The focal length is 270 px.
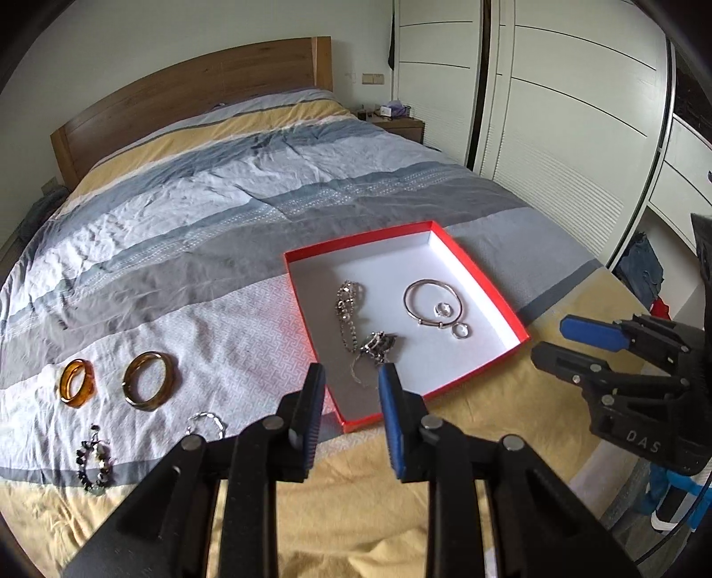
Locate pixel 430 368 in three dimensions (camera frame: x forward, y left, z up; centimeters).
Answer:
(25.6, -7.7, -6.8)

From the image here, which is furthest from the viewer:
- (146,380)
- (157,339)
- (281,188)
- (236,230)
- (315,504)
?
(281,188)

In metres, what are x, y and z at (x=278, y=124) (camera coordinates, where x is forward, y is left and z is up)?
(1.014, 0.333, 0.787)

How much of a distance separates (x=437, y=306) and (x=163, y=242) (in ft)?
1.593

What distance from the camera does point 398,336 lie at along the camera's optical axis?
280mm

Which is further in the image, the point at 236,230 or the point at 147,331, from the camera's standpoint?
the point at 236,230

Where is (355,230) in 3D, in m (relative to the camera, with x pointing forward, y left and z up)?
(0.393, -0.005, 0.100)

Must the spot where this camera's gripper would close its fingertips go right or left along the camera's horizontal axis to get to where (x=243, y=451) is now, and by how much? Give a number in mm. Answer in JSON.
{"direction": "left", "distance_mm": 28}

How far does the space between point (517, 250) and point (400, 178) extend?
30.5 cm

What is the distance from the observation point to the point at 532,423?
200mm

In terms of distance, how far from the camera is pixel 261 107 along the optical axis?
3.429ft

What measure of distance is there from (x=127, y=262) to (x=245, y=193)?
28.7cm

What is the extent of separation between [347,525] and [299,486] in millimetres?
52

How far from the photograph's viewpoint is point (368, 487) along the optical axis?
0.179 m

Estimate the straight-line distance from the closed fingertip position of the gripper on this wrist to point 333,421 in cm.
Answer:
11.9

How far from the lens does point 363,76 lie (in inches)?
55.45

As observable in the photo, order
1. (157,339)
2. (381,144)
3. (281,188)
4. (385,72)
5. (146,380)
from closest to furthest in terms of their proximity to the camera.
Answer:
(146,380) < (157,339) < (281,188) < (381,144) < (385,72)

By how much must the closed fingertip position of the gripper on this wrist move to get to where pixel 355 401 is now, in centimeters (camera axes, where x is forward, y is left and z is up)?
(10.3, -0.3, -5.7)

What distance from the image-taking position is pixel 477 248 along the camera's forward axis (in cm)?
36.9

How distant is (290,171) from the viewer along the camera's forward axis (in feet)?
1.934

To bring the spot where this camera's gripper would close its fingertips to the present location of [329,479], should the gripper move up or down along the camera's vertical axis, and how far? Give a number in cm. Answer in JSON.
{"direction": "down", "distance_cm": 11.1}

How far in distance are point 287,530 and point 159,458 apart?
0.462ft

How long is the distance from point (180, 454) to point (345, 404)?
18.8cm

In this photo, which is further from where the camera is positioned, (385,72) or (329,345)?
(385,72)

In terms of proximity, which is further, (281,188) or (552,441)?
(281,188)

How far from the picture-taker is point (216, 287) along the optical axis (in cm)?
32.8

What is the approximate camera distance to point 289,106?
106.4 centimetres
